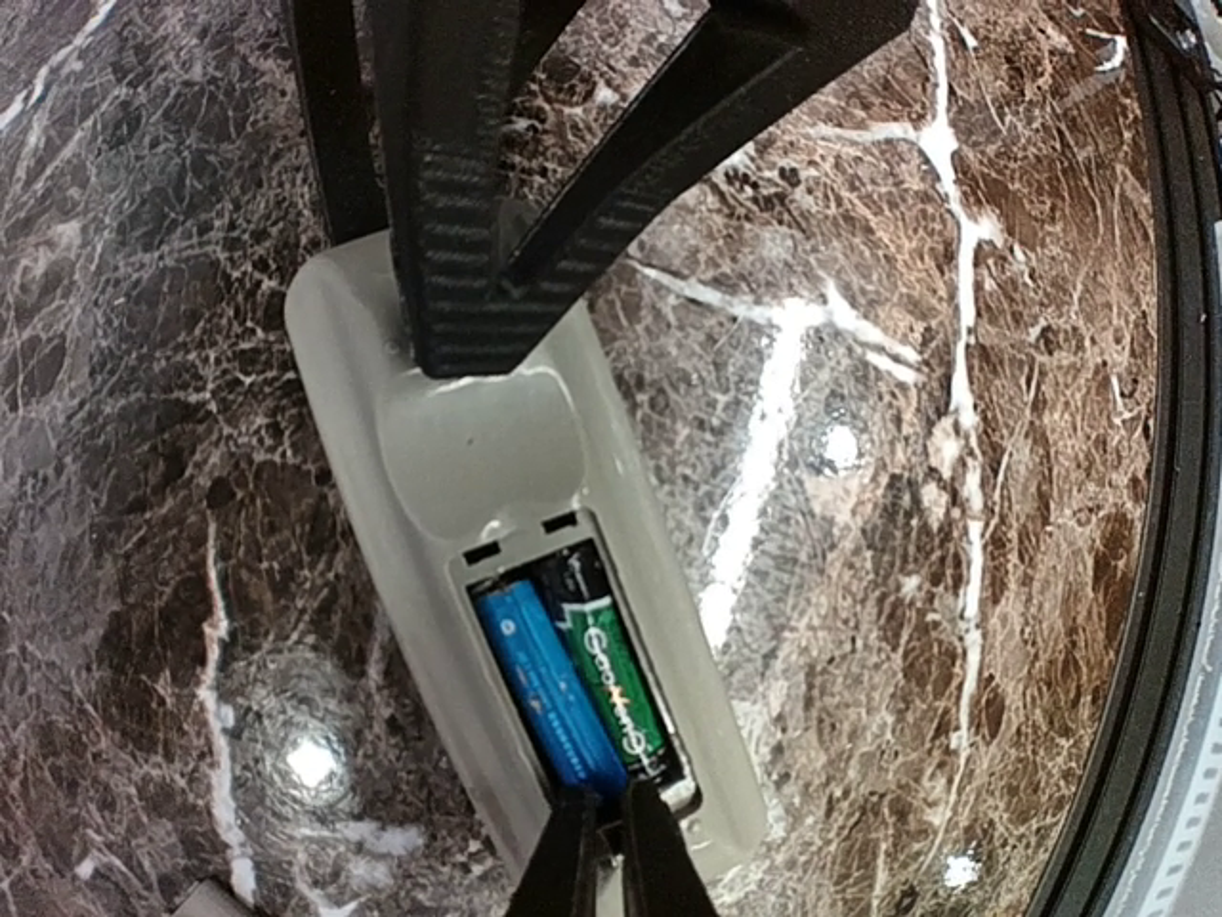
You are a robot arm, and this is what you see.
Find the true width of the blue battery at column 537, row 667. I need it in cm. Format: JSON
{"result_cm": 1.1}

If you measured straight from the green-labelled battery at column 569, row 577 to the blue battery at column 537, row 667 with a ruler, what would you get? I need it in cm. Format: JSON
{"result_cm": 1.5}

